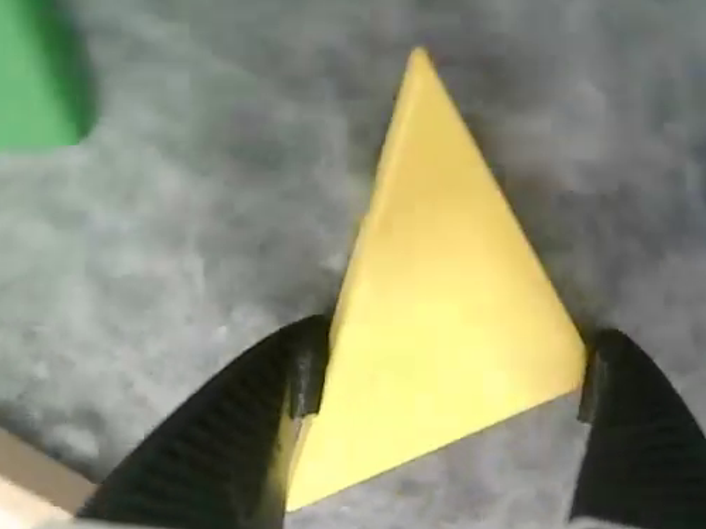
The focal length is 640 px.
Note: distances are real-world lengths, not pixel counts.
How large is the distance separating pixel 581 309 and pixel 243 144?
6.6 cm

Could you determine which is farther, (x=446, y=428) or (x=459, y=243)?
(x=446, y=428)

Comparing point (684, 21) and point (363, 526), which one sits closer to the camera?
point (684, 21)

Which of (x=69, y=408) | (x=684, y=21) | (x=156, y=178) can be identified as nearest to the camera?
(x=684, y=21)

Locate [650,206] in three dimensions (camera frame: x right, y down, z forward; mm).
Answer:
(49, -9, 103)

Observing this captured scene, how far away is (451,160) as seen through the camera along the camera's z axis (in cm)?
9.4

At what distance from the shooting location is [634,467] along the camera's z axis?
0.285ft

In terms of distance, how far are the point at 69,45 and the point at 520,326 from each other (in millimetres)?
82

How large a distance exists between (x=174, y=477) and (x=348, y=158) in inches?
2.05

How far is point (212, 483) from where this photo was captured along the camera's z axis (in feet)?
0.285

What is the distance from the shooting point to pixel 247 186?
4.18 inches

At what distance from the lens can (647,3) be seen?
0.085 metres

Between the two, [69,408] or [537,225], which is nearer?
[537,225]

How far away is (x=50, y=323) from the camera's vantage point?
0.126 meters

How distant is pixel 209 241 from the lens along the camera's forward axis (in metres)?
0.113

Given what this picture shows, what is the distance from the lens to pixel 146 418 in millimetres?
139

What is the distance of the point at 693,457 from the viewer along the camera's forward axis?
88mm

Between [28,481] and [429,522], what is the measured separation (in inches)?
3.43

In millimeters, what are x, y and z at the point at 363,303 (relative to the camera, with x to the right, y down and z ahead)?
(2, 7, 107)

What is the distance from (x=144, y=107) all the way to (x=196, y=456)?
5.2cm

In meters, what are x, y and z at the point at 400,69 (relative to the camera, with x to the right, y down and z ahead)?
(0.007, -0.029, 0.093)

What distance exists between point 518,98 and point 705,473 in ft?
0.190

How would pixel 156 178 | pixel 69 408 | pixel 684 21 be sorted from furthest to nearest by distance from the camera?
1. pixel 69 408
2. pixel 156 178
3. pixel 684 21
